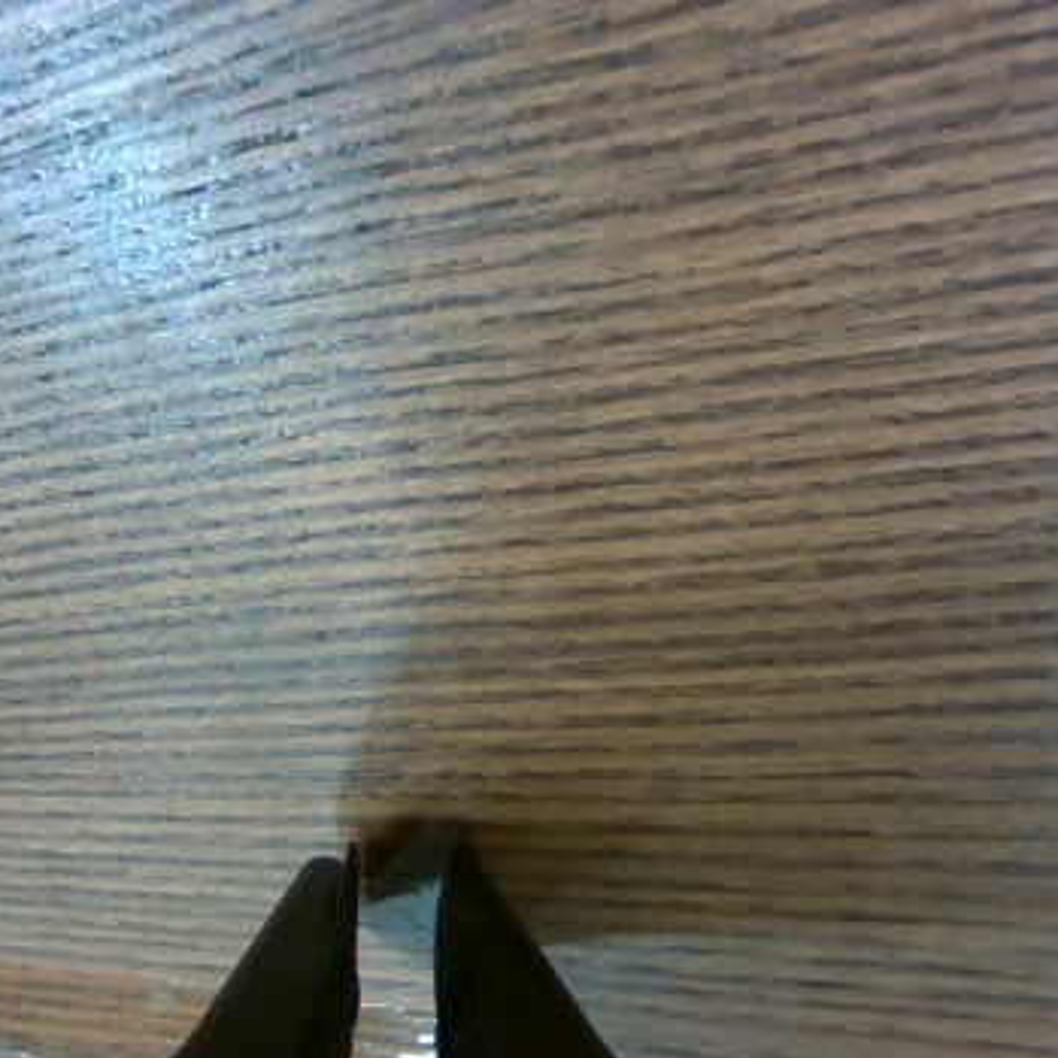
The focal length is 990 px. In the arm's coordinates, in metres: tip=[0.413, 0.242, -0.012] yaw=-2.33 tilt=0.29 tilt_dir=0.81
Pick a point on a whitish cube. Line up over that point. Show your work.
Whitish cube: at (395, 865)
Where the gripper would land: (409, 876)
Error right in the image ≈ -0.002 m
Error up in the image ≈ 0.001 m
Image right, in the arm's axes = (cos(yaw), sin(yaw)) = (cos(-2.33), sin(-2.33)) = (-0.688, -0.725)
Image up, in the arm's axes = (-sin(yaw), cos(yaw)) = (0.725, -0.688)
Move = error right × image right + error up × image up = -0.002 × (-0.688, -0.725) + 0.001 × (0.725, -0.688) = (0.002, 0.001) m
New position = tip + move = (0.413, 0.242) + (0.002, 0.001) = (0.415, 0.243) m
Distance to move = √(0.002² + 0.001²) = 0.002 m
Lined up to begin with (within 0.02 m)? 0.002 < 0.02, so yes
